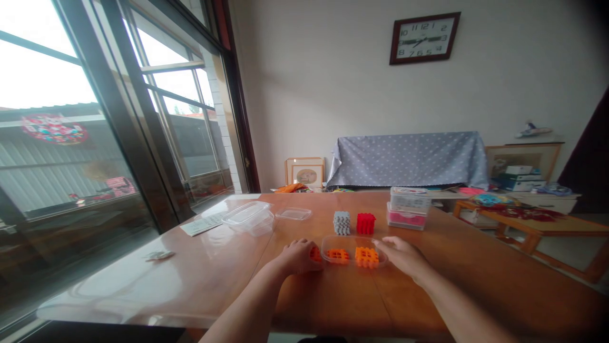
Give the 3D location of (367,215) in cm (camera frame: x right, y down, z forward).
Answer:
(22.4, 18.8, 55.0)

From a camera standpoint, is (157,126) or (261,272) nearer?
(261,272)

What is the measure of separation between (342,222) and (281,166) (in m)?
1.537

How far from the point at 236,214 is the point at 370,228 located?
490mm

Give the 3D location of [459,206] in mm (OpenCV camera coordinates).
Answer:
(1461, 392, 1452)

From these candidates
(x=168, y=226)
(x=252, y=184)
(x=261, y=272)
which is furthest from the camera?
(x=252, y=184)

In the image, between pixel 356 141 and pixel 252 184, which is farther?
pixel 252 184

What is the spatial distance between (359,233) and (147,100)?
4.019 feet

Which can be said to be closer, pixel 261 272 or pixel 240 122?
pixel 261 272

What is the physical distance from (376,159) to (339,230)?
129.9 cm

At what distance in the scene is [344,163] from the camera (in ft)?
5.300

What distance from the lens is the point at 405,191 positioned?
558 mm

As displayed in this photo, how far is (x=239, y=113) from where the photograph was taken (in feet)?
4.876

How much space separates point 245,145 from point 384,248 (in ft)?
5.353

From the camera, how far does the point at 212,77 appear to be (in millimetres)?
1399

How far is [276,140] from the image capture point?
1.863 meters

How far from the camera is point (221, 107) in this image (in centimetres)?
152.9

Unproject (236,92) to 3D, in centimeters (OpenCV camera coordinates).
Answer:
(-64.6, -103.8, 142.2)

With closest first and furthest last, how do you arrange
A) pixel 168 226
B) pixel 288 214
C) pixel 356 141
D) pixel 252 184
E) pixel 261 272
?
pixel 261 272 < pixel 288 214 < pixel 168 226 < pixel 356 141 < pixel 252 184

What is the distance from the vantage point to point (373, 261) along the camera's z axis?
0.386 metres

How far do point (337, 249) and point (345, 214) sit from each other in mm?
151

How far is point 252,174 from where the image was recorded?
1756 millimetres

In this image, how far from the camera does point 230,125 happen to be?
60.99 inches
